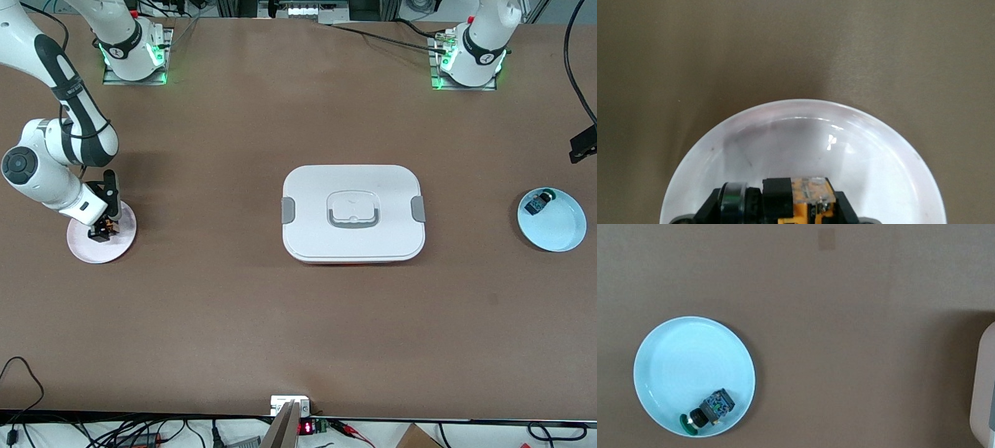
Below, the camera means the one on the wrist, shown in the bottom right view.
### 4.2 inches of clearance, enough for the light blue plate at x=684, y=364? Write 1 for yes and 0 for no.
0

